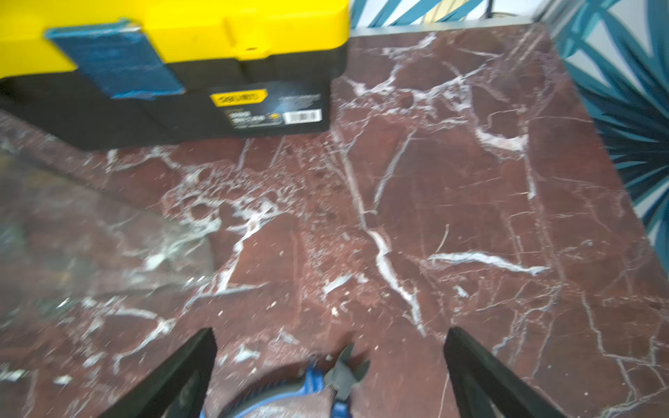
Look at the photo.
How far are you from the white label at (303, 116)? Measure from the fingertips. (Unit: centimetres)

24 centimetres

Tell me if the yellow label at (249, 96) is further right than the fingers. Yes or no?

No

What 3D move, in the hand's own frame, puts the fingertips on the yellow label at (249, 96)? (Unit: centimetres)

Left 8 centimetres, up 7 centimetres, forward 20 centimetres

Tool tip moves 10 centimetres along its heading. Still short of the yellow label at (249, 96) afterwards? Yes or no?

Yes

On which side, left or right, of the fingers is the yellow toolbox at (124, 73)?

Left

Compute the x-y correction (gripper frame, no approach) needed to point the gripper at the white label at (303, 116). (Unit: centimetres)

Left 3 centimetres, up 5 centimetres

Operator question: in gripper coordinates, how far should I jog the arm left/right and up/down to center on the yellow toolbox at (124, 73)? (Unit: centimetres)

Left 17 centimetres, up 9 centimetres

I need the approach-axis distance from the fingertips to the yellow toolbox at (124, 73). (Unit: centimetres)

15 centimetres

